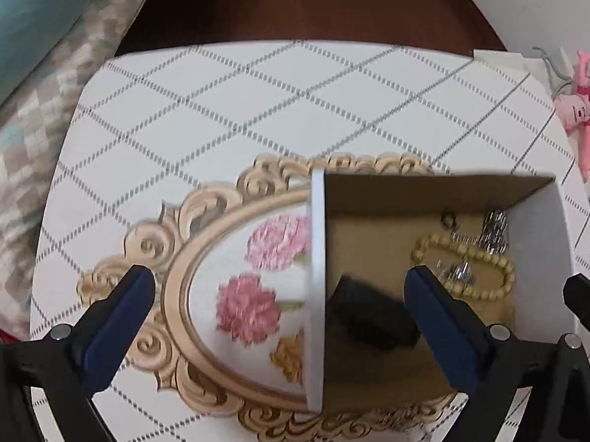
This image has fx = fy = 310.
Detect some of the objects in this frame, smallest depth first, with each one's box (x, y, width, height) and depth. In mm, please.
1. black object: [328, 276, 92, 75]; 137 mm
2. open white cardboard box: [303, 170, 272, 242]; 209 mm

